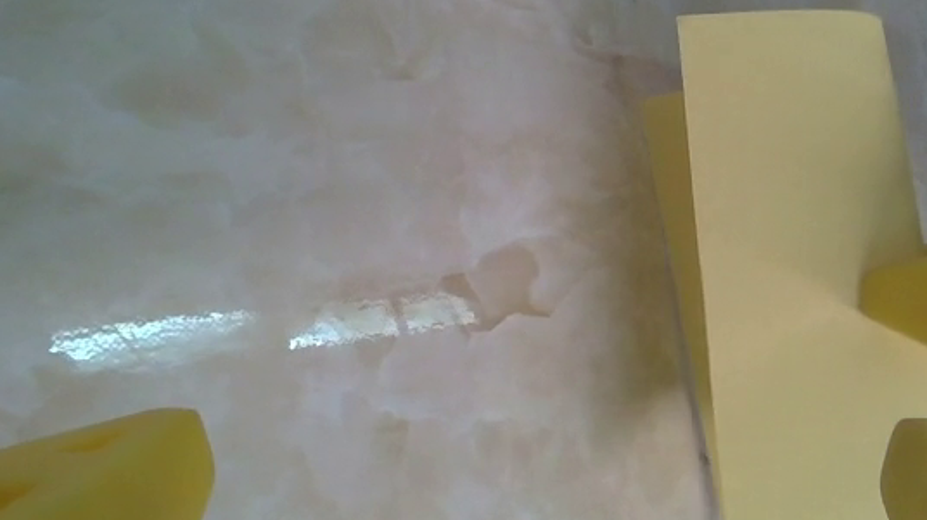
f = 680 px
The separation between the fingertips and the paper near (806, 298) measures 12.9 cm.
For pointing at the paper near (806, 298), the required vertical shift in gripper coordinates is down.
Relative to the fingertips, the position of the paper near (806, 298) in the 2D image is higher.
